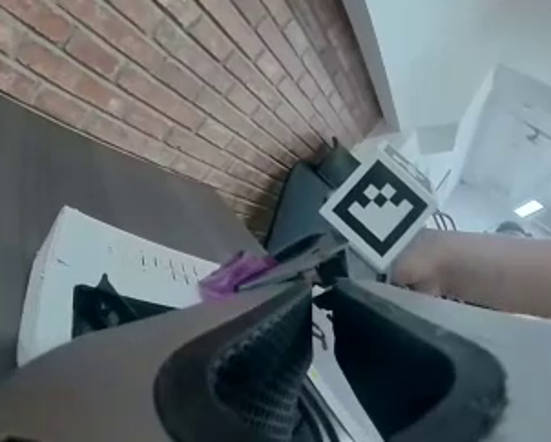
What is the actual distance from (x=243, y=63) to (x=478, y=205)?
5.397 meters

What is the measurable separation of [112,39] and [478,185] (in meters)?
5.784

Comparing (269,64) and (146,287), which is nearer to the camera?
(146,287)

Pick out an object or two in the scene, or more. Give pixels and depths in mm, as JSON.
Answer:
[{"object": "cloth", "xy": [230, 273], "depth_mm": 281}]

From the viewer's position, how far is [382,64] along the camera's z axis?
775 mm

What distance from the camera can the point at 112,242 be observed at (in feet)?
0.805

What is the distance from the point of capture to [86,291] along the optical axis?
18.6cm

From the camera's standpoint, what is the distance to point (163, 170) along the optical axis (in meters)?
0.693

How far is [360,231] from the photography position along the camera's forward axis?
0.641 feet

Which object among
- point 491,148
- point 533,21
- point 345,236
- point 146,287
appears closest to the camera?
point 345,236

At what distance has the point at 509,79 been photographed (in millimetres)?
1103

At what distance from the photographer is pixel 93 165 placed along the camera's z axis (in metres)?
0.467

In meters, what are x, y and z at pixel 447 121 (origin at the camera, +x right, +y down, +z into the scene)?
(0.838, -0.453, 1.118)

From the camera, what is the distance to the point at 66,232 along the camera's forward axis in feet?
0.688

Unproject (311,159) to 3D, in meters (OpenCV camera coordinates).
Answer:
(0.146, -0.251, 1.121)

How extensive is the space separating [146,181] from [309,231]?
65.6 centimetres

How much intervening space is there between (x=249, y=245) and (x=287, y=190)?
30.5 centimetres

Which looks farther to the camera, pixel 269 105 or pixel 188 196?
pixel 269 105
